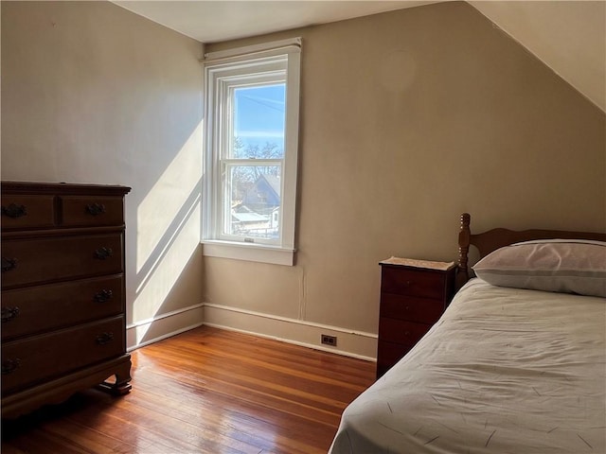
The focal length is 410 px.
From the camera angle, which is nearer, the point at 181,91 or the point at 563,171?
the point at 563,171

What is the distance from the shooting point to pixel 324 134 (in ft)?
10.0

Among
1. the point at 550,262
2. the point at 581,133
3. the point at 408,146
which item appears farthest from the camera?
the point at 408,146

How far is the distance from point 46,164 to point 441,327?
7.62ft

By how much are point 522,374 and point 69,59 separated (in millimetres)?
2829

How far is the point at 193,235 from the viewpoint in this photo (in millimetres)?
3514

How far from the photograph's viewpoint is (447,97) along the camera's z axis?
2.66 metres

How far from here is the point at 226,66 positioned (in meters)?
3.41

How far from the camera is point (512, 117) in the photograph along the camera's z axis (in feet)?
8.16

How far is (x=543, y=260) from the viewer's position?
197 cm

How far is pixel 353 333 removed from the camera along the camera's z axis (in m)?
2.99

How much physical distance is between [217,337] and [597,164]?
2826 millimetres

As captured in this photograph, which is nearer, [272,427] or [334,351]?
[272,427]

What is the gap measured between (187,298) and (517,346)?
2.77 meters

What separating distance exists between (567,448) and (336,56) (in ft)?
9.12

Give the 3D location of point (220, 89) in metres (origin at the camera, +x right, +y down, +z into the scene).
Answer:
(-0.71, -1.18, 3.53)

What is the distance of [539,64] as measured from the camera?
7.83 feet

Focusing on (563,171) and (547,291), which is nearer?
(547,291)

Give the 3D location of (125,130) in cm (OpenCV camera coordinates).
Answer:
(-123, -67, 287)

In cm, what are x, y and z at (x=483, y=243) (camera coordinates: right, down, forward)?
(109, 10, 249)

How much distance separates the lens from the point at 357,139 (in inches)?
116

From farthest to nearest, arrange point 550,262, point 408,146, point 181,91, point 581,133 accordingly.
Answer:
point 181,91
point 408,146
point 581,133
point 550,262

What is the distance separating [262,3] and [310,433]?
2587 mm
